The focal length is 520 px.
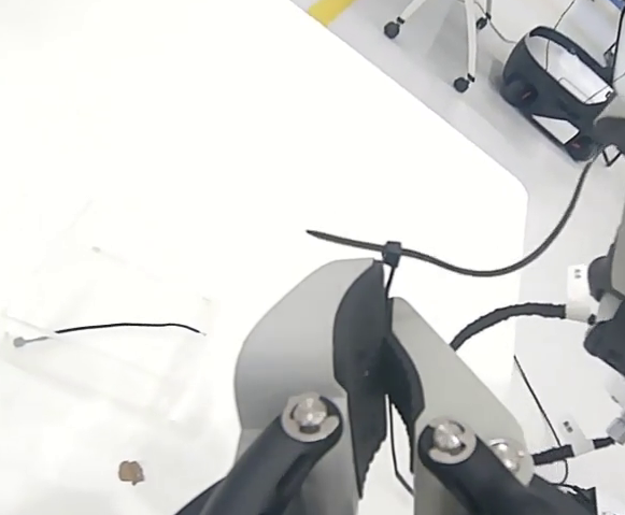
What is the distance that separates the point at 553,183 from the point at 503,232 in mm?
1921

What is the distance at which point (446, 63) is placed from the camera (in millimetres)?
2456

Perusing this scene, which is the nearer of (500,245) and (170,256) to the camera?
(170,256)

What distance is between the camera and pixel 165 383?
1.025 feet

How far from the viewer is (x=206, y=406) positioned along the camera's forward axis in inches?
12.37

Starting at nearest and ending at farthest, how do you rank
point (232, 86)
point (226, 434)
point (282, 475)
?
point (282, 475) < point (226, 434) < point (232, 86)

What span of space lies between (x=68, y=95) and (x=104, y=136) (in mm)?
43

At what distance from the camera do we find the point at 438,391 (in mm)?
99

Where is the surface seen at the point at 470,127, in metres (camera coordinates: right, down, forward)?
(0.681, -0.563, 2.198)

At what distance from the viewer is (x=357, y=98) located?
610 millimetres

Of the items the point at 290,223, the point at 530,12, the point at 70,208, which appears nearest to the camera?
the point at 70,208

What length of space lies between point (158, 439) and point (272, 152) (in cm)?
27.9

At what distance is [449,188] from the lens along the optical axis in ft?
1.951

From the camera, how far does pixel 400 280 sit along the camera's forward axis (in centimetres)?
46.4

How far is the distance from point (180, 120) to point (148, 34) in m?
0.107

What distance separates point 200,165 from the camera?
433mm

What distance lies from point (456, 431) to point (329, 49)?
0.622 meters

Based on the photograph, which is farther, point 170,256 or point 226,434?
point 170,256

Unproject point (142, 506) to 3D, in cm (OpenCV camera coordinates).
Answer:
(-8.9, 13.0, 26.7)

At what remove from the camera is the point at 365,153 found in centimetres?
55.5

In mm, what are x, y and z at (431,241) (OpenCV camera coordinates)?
(122, -17, 519)

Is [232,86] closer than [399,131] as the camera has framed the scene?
Yes
